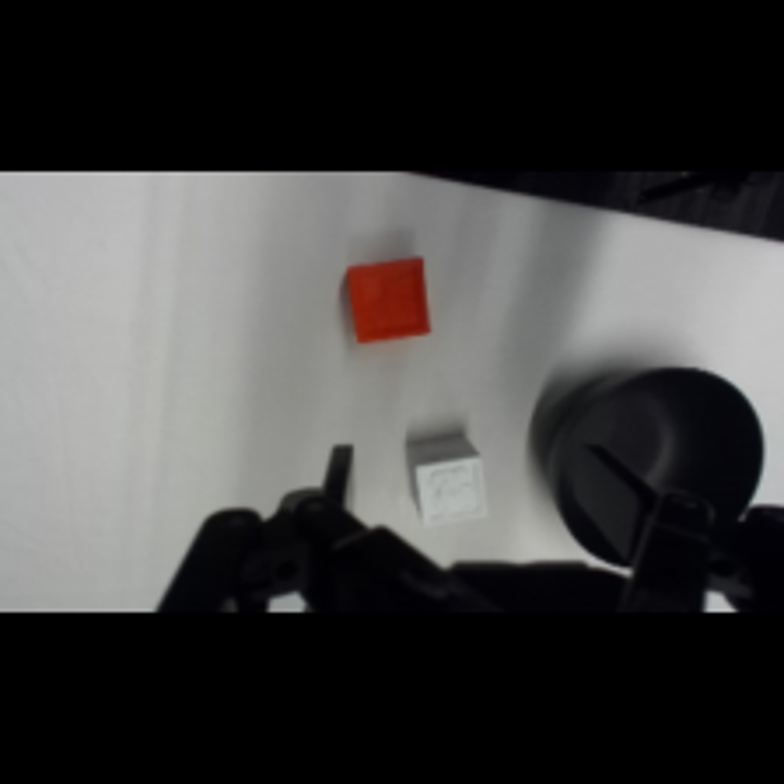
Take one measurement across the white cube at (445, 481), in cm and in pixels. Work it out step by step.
Real span ≈ 5.8 cm
Edge pixels: (413, 486), (482, 476)
Apparent span = sqrt((482 - 413)^2 + (486 - 476)^2) = 70 px
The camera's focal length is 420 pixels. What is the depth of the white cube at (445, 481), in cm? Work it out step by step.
Distance = focal length * real span / apparent span = 420 * 5.8 / 70 = 34.8 cm
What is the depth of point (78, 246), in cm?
33.0
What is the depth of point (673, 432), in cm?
39.7
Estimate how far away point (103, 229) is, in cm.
32.8
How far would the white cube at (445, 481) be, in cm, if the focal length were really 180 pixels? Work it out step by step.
Distance = focal length * real span / apparent span = 180 * 5.8 / 70 = 14.9 cm
